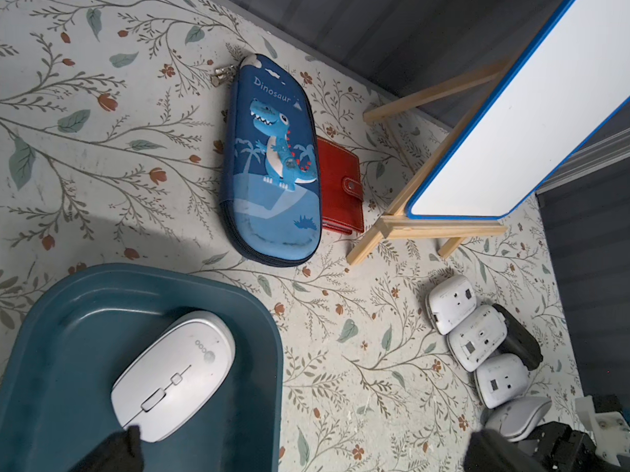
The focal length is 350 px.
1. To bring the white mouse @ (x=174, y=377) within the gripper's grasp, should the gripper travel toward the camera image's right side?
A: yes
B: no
B
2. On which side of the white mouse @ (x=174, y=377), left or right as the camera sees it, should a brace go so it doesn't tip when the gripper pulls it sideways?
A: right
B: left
A
